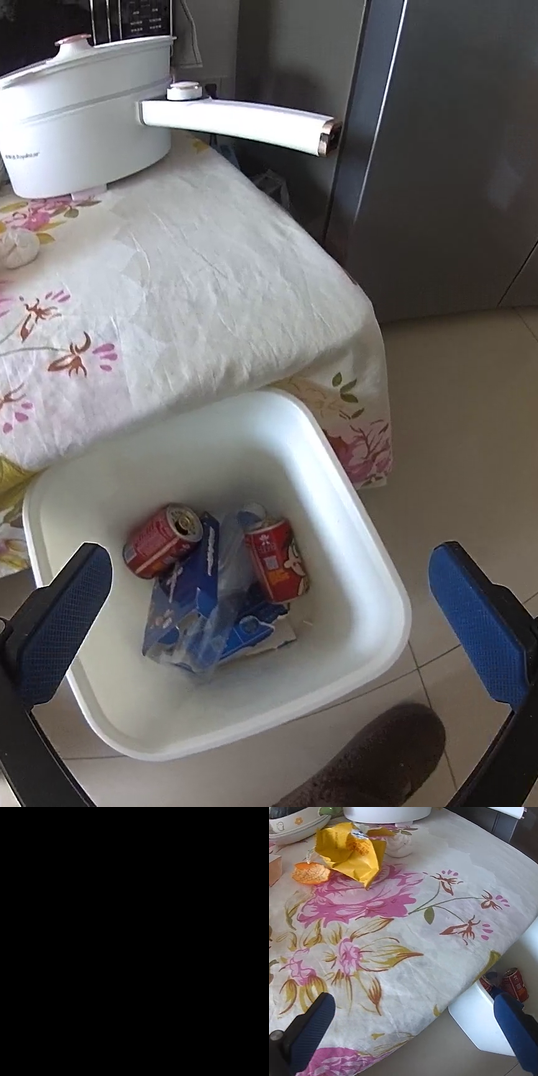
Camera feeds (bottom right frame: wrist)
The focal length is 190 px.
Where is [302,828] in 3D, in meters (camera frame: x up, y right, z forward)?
(0.231, -0.212, 0.298)

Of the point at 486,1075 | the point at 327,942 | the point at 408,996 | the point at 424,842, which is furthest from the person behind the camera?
the point at 486,1075

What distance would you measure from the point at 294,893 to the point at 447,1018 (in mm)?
438

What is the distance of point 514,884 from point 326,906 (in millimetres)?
291

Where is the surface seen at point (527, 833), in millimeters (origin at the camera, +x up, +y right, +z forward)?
(347, 390, 428)

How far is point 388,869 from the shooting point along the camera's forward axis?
27.1 cm

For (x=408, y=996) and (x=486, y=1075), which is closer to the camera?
(x=408, y=996)

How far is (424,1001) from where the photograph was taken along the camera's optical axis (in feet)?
0.564

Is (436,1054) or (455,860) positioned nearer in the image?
(455,860)

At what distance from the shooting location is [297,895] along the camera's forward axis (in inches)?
9.70

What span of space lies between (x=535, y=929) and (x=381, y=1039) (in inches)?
13.93

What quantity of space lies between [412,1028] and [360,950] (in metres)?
0.097

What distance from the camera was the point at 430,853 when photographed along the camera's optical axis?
296 mm

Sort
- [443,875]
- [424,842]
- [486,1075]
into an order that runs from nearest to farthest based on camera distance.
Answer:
[443,875] → [424,842] → [486,1075]

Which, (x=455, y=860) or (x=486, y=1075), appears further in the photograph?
(x=486, y=1075)

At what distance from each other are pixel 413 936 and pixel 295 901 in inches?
7.12

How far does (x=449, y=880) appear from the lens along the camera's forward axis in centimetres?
26.0

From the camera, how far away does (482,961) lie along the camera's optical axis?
19.2 centimetres

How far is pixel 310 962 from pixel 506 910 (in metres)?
0.260

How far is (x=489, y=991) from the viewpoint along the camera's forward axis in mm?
378

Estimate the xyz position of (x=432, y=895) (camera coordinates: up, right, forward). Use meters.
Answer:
(0.061, 0.038, 0.242)

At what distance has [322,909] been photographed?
0.757 feet

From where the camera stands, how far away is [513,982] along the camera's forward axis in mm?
394
